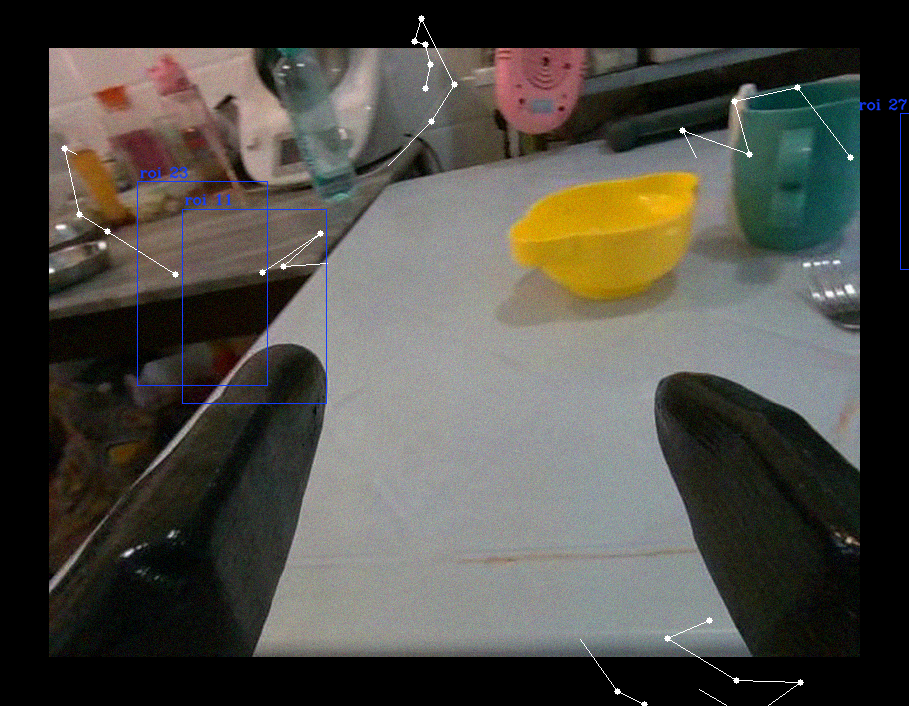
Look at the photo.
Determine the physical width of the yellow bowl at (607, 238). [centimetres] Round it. about 11 cm
